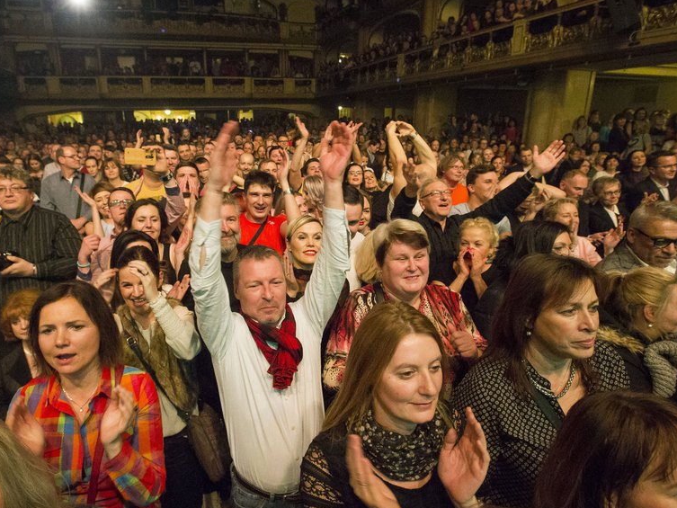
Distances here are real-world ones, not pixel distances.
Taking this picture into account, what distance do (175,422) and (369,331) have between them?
44.5 inches

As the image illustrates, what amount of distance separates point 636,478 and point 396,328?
72cm

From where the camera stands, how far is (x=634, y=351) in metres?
2.03

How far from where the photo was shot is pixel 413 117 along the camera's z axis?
18.8 m

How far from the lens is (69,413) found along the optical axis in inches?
59.9

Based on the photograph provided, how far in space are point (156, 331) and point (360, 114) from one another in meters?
22.8

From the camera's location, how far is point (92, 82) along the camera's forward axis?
22.8 m

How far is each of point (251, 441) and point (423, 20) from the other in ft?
60.3

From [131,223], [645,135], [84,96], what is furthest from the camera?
[84,96]

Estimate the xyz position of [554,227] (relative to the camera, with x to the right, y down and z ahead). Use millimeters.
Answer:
(1325, -159, 2751)

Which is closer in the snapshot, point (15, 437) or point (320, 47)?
point (15, 437)

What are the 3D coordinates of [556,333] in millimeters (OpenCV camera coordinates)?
(833, 305, 1700)

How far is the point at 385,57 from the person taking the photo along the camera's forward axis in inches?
728

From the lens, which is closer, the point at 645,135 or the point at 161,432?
the point at 161,432

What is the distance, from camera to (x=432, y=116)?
16.2 m

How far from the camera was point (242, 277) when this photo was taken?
177cm

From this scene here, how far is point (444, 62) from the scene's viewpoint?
14.4 metres

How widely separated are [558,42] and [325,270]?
11.0 metres

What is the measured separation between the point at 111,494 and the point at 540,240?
2.62 metres

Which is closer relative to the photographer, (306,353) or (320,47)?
(306,353)

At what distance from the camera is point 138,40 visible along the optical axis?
81.1 ft

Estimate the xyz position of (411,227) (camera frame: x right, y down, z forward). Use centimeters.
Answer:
(37, -14, 223)

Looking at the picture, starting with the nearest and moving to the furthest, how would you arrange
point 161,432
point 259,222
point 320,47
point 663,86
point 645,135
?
point 161,432
point 259,222
point 645,135
point 663,86
point 320,47
